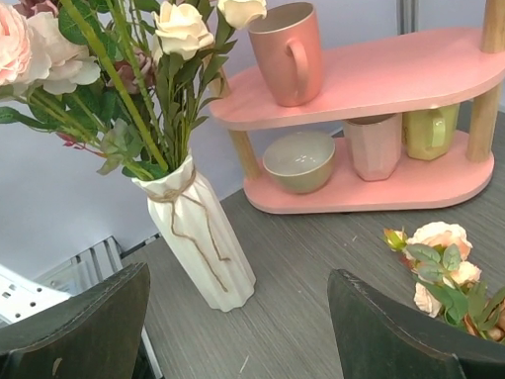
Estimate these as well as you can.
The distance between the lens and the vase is 50 cm.
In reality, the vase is 8 cm wide.
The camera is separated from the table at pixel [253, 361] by 49 cm.
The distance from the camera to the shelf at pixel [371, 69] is 51 cm.
